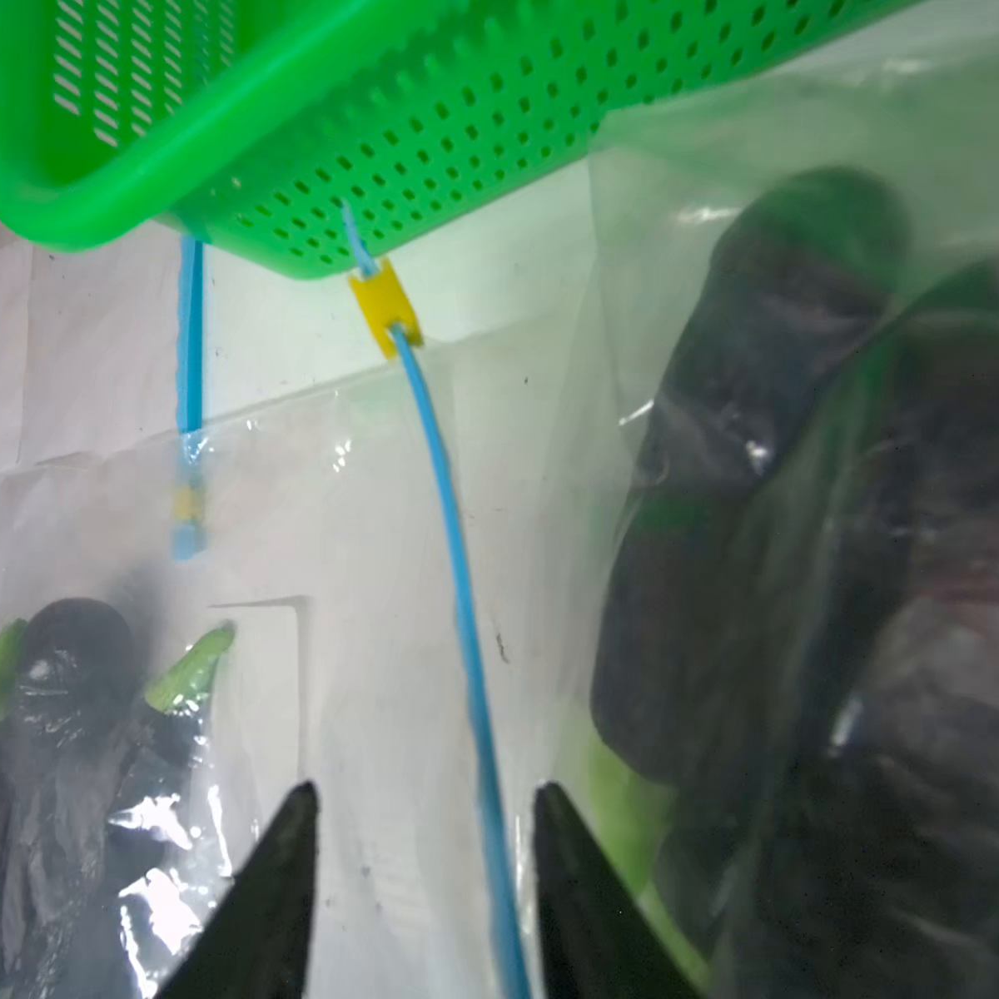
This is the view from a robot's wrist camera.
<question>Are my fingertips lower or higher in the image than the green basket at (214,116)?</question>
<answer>Lower.</answer>
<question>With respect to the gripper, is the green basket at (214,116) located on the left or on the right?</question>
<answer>Left.</answer>
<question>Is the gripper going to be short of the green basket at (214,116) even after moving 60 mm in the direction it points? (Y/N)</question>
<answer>Y.</answer>
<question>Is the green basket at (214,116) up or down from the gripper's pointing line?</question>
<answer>Up.</answer>
